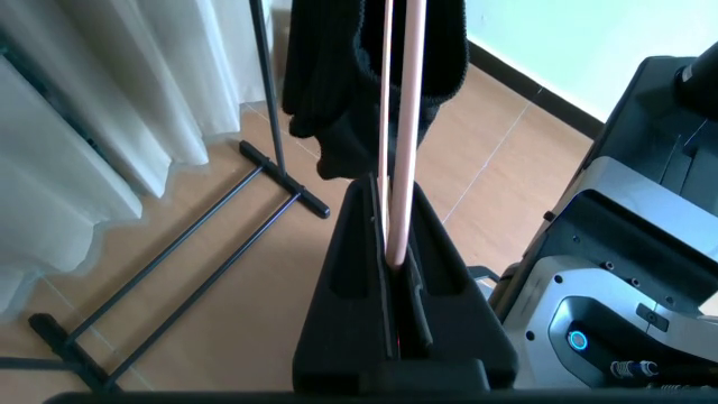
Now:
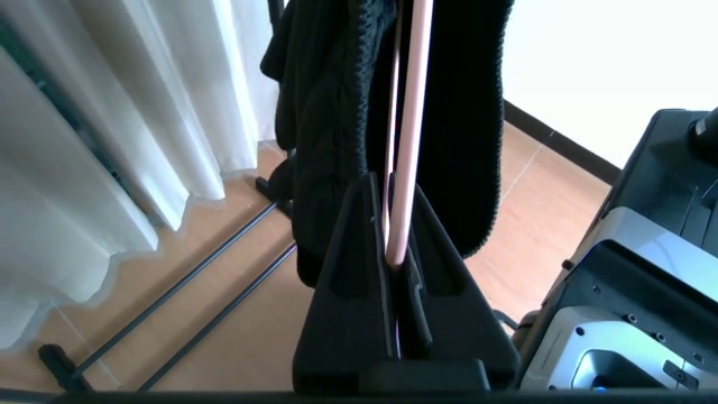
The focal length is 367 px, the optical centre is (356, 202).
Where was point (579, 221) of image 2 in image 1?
[563, 178]
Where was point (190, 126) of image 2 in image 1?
[168, 91]
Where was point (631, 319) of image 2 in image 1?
[608, 266]
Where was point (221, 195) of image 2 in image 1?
[204, 160]
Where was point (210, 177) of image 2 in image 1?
[192, 143]
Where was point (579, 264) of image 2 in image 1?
[560, 214]
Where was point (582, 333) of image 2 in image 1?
[561, 281]
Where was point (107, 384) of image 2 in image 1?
[101, 349]
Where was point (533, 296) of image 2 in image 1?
[515, 250]
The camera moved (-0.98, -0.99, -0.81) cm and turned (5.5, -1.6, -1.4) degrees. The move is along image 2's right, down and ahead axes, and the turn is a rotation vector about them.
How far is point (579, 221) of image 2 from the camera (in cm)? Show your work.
Same point in image 1: (563, 178)
Lens distortion: small
Without the rotation = (563, 178) rotated by (-5.5, 1.6, 1.4) degrees = (577, 218)
Parallax in y = 218 - 221 = -3 px, too small to triangulate
Depth ≈ 131.8 cm
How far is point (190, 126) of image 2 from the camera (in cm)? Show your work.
Same point in image 1: (168, 91)
Lens distortion: small
Without the rotation = (168, 91) rotated by (-5.5, 1.6, 1.4) degrees = (187, 125)
Parallax in x = 187 - 190 = -3 px, too small to triangulate
Depth ≈ 89.4 cm
